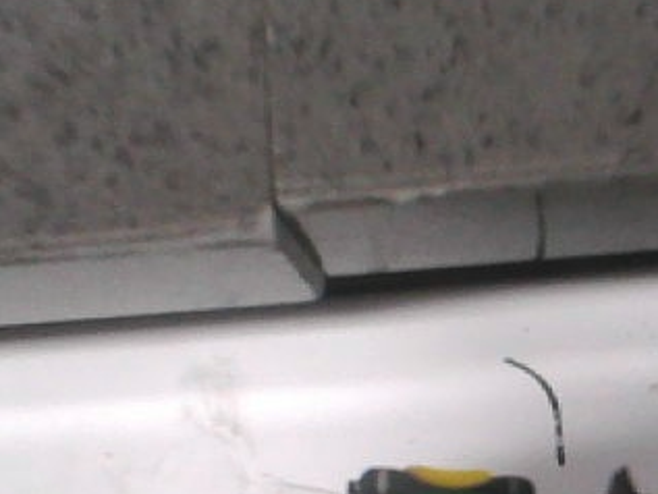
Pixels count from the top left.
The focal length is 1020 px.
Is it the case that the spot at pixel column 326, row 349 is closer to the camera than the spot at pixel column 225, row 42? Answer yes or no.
no
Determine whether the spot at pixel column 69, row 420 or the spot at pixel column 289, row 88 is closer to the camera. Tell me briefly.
The spot at pixel column 289, row 88, I think.
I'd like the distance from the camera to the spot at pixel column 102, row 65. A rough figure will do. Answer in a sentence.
It's about 0.16 m away.
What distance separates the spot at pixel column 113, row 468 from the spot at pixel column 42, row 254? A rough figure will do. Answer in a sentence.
The distance is about 0.10 m.
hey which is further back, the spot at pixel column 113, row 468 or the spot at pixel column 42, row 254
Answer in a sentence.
The spot at pixel column 113, row 468 is farther.
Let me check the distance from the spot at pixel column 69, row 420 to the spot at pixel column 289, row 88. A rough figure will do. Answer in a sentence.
It comes to 0.13 m.
